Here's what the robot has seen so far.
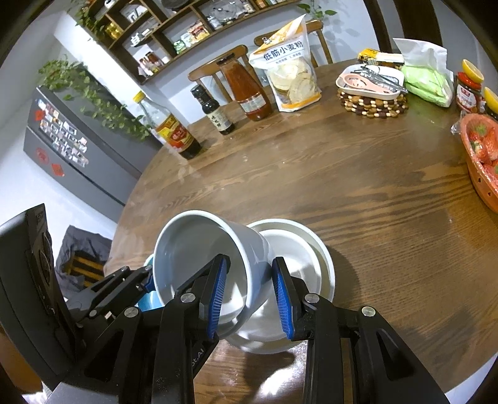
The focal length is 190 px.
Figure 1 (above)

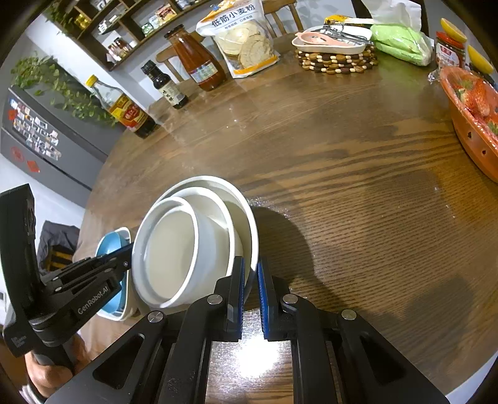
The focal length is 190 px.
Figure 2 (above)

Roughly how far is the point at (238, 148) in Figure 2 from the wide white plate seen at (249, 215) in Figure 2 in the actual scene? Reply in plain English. Just about 14.5 centimetres.
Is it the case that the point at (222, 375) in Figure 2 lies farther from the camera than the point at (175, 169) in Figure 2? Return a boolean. false
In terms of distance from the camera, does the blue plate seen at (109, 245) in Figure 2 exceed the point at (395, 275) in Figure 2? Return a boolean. true
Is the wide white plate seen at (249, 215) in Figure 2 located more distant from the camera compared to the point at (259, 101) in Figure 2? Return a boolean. false
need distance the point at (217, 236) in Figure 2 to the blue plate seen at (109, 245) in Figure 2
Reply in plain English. I get 27.4 centimetres.
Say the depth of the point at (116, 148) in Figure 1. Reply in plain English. Approximately 106.6 centimetres.
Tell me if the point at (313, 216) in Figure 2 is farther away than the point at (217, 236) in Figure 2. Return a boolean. true
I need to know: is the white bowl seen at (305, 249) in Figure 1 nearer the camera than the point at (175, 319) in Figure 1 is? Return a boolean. false
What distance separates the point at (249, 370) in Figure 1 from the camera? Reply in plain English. Maybe 17.8 centimetres.
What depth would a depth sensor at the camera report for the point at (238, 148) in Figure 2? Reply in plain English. I'd say 24.6 centimetres.
